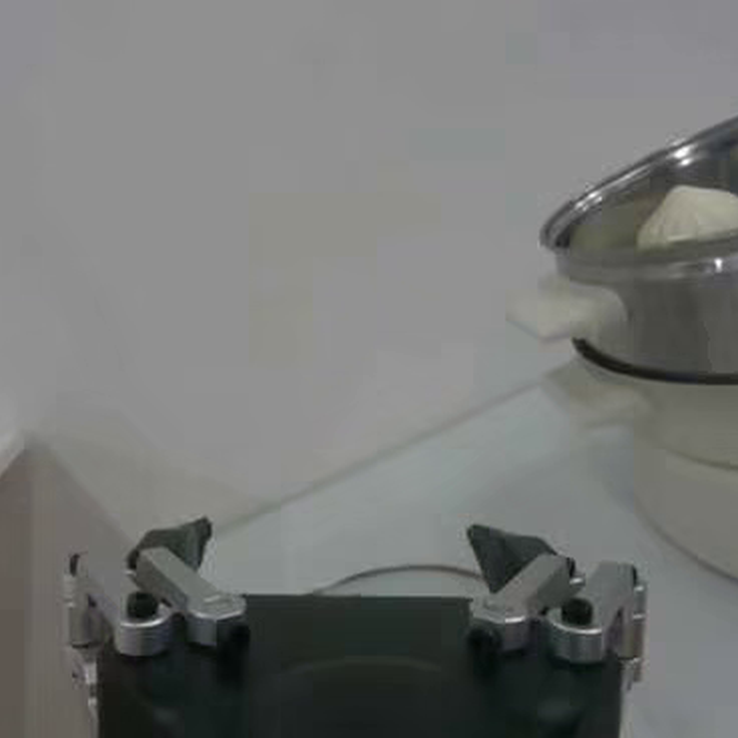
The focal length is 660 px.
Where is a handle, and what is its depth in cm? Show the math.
Position in the image: (568, 307)
Opposite edges: (510, 307), (624, 307)
Span in pixels = 624 − 510 = 114 px
Physical span ≈ 6.7 cm
Distance from the camera = focal length × physical span / span in pixels = 660 × 6.7 / 114 = 38.8 cm
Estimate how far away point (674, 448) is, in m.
0.382
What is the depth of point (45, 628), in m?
0.782
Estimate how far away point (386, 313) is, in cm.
70.4
